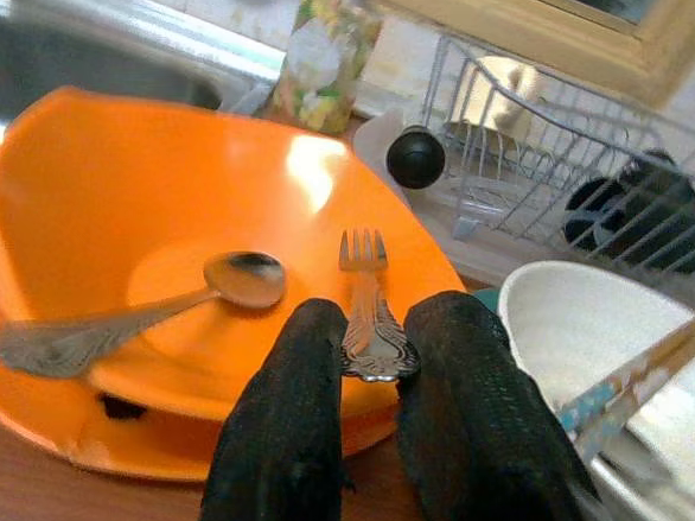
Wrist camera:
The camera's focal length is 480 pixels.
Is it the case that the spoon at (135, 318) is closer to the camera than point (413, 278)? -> yes
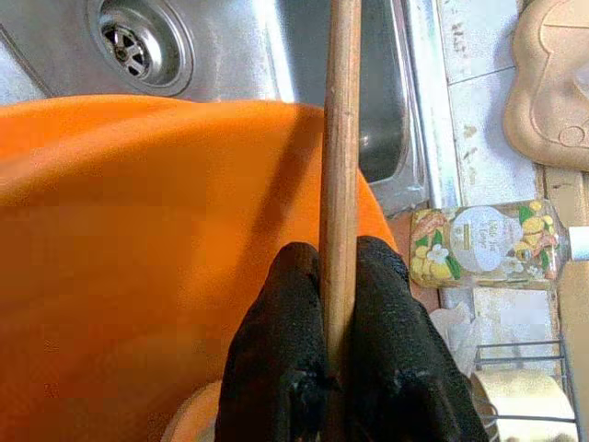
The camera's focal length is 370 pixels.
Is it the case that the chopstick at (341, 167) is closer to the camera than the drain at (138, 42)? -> yes
